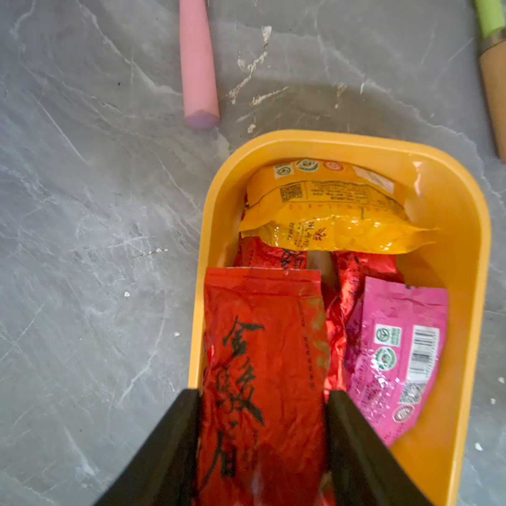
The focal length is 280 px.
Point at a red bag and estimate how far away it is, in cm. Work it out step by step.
Pixel: (262, 426)
Edges: (203, 386), (322, 389)
Apparent size = √((322 − 203)² + (389 − 386)²) = 119 px
True size ≈ 3.7 cm
Distance from the camera = focal length × true size ÷ apparent size = 280 × 3.7 ÷ 119 = 8.7 cm
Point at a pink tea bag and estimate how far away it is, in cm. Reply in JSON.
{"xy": [397, 324], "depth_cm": 17.8}
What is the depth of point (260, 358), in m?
0.09
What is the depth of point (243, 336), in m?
0.09
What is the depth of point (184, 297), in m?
0.23
